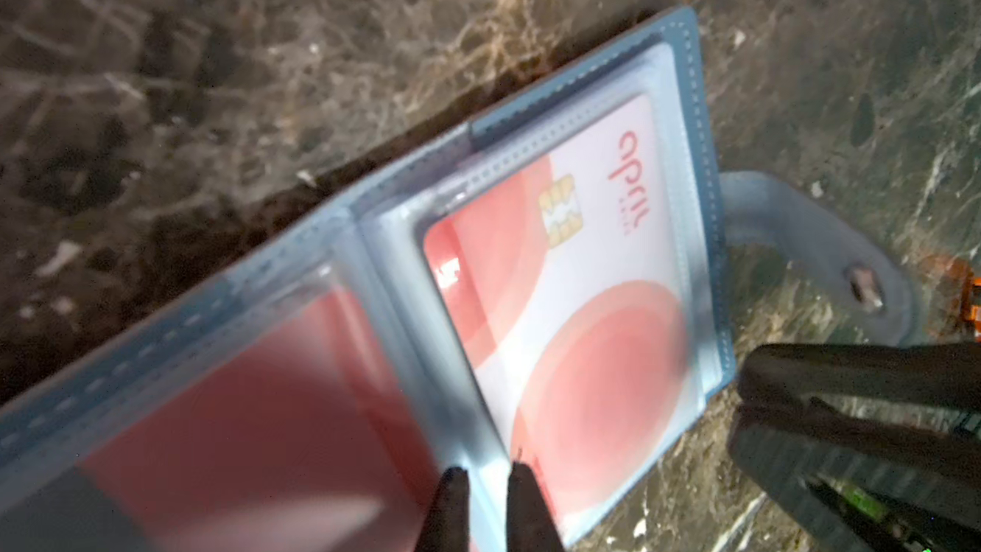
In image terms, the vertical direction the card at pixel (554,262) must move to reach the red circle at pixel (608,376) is down.
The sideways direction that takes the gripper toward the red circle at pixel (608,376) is right.
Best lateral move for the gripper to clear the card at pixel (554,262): left.
